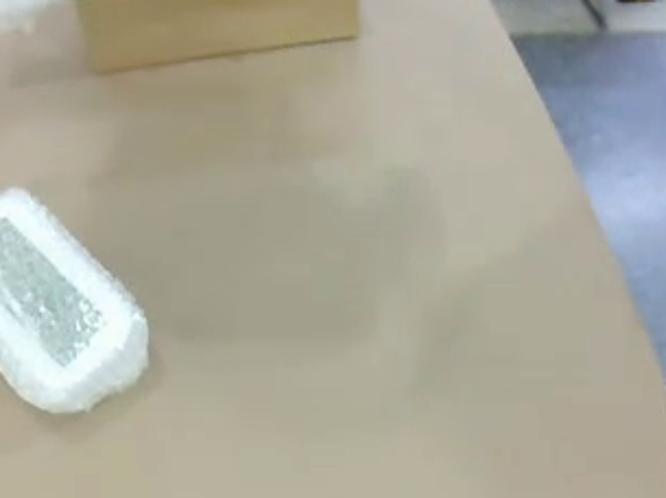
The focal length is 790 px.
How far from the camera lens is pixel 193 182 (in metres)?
0.599

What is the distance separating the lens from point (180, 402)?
48.5 centimetres

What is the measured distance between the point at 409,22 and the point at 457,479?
1.444 ft

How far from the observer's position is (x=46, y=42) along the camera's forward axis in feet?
2.356

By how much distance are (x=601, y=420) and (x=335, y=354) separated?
17.6 cm

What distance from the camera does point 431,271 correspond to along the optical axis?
0.548 m

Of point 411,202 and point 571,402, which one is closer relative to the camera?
point 571,402

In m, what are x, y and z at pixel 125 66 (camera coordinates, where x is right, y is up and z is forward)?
(-0.183, 0.165, 0.685)

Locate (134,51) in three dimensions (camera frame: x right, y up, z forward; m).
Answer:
(-0.172, 0.176, 0.673)

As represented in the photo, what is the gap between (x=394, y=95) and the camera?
26.04 inches

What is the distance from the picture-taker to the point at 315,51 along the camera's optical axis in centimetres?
69.7

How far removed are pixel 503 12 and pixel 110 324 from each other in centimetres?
206.2

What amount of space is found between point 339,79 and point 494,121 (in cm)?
13.5

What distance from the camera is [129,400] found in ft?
1.590

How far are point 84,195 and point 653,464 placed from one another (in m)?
0.450

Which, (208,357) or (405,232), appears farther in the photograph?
(405,232)

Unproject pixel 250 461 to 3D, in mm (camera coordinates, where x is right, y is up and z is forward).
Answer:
(-49, -126, 460)

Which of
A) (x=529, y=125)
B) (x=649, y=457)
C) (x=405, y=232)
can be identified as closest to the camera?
(x=649, y=457)

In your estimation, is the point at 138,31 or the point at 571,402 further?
the point at 138,31

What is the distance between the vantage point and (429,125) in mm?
637

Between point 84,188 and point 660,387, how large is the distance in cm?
44.4

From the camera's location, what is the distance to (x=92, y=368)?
17.48 inches

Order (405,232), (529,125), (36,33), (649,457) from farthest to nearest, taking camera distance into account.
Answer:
(36,33) > (529,125) > (405,232) > (649,457)
